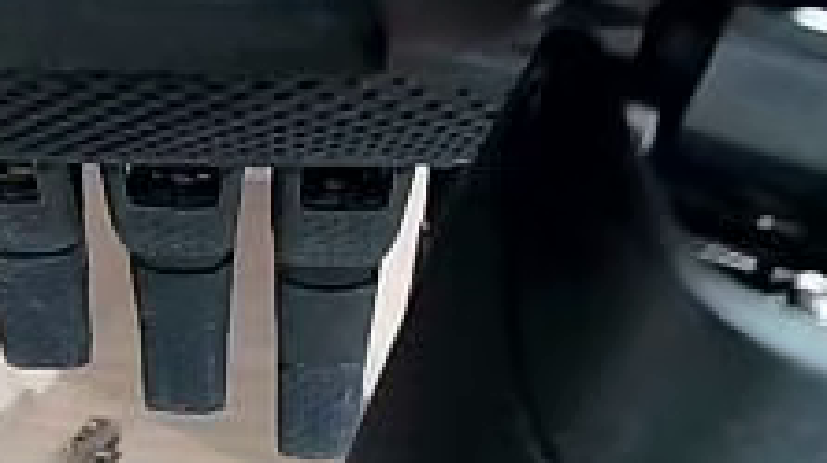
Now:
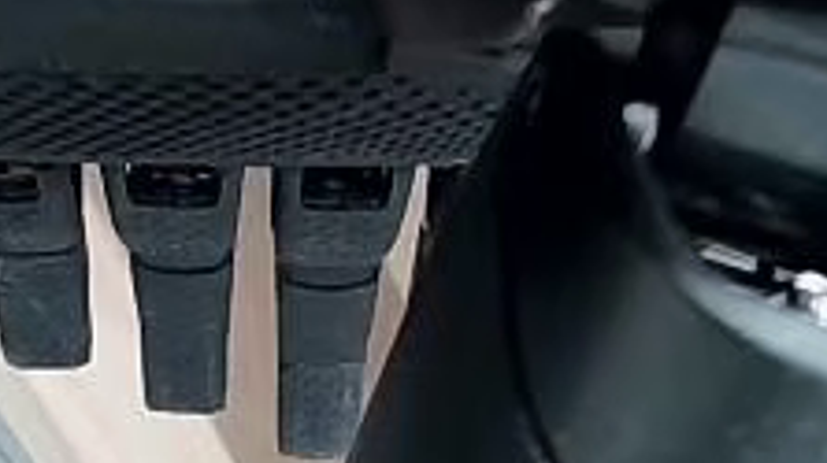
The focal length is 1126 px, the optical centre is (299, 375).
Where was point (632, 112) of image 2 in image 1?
on the gripper
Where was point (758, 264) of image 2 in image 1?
on the gripper
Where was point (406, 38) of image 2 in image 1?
on the gripper
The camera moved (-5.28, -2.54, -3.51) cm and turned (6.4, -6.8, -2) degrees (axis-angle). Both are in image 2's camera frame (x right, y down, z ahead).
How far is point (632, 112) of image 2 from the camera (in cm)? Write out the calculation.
In image 1: it moves with the camera, so can't triangulate
Depth: about 6.1 cm
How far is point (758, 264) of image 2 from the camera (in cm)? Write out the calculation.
In image 1: it moves with the camera, so can't triangulate
Depth: about 6.1 cm
